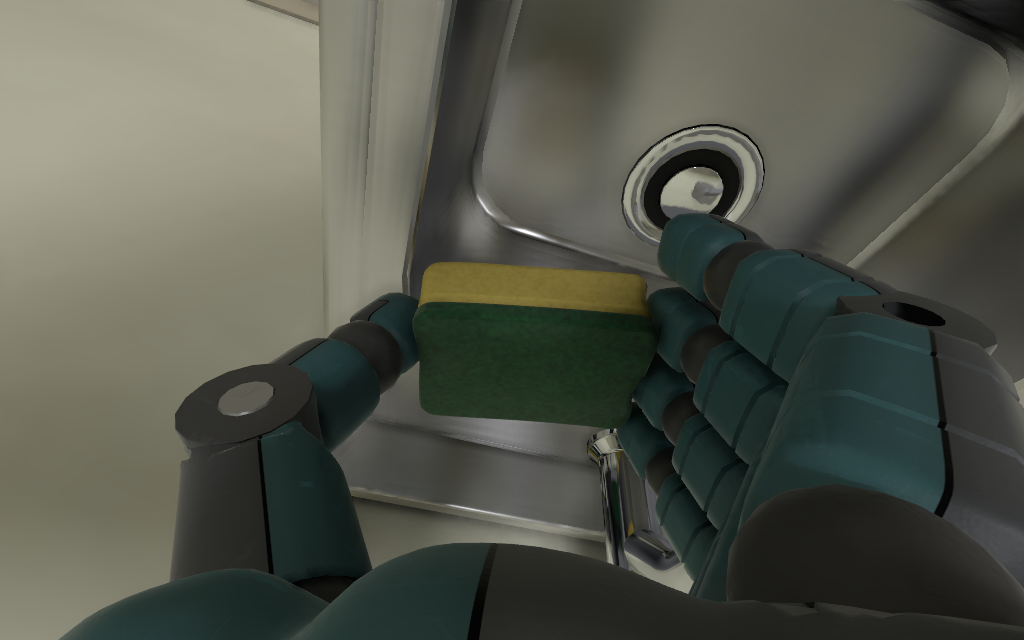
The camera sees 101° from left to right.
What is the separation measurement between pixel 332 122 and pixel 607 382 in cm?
13.9

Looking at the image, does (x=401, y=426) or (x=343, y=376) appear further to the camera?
(x=401, y=426)

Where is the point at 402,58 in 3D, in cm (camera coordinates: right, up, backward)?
(-3.5, 8.3, -13.5)

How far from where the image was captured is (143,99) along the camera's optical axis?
481 millimetres

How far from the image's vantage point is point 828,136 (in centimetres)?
25.7

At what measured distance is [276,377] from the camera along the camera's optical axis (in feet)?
0.388

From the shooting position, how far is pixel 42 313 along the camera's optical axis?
0.285 meters

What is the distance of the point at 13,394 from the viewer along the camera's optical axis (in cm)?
24.8

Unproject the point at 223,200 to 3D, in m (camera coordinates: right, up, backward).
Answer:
(-0.278, 0.115, -0.409)

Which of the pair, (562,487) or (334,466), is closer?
(334,466)

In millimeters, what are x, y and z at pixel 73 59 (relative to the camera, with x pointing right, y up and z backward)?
(-510, 303, -493)

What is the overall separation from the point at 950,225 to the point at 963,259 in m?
0.025

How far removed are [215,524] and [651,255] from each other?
0.308m

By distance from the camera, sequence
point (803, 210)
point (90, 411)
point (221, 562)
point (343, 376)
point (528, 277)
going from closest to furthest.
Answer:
point (221, 562) → point (343, 376) → point (528, 277) → point (90, 411) → point (803, 210)

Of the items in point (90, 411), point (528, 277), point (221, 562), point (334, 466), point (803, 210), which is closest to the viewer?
point (221, 562)

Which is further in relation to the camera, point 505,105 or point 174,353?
point 174,353

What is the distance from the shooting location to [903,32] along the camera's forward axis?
0.220 meters

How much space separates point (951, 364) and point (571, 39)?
0.766 feet

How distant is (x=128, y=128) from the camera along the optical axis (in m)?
0.439

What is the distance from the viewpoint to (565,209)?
304 mm

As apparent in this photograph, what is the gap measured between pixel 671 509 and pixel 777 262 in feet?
0.308

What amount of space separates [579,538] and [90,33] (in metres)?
0.821

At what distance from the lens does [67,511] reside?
0.721 feet
